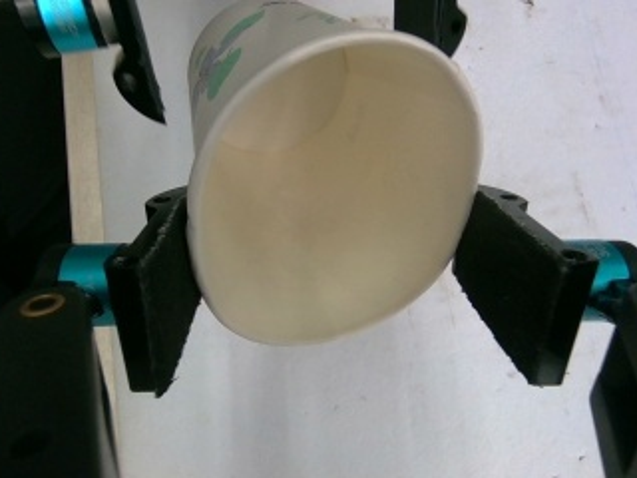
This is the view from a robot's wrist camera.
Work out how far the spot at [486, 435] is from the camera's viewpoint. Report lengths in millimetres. About 220 millimetres.
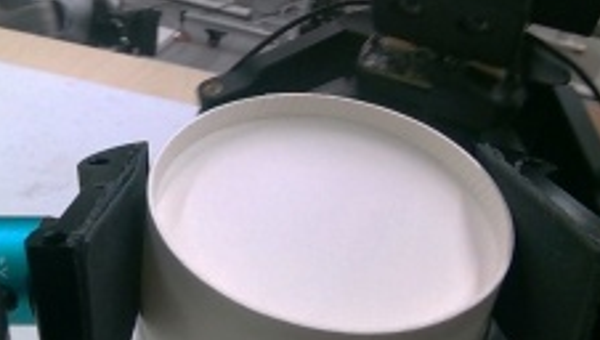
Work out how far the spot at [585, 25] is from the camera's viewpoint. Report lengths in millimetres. About 154 millimetres.
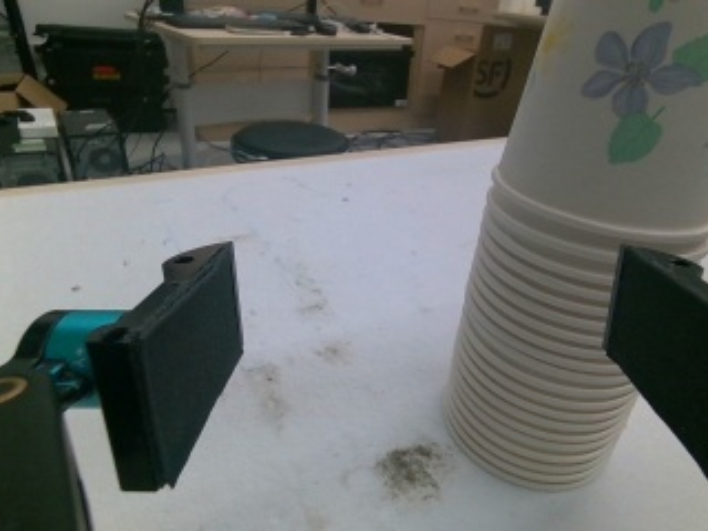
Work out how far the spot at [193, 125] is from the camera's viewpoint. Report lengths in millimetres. About 1794 millimetres.
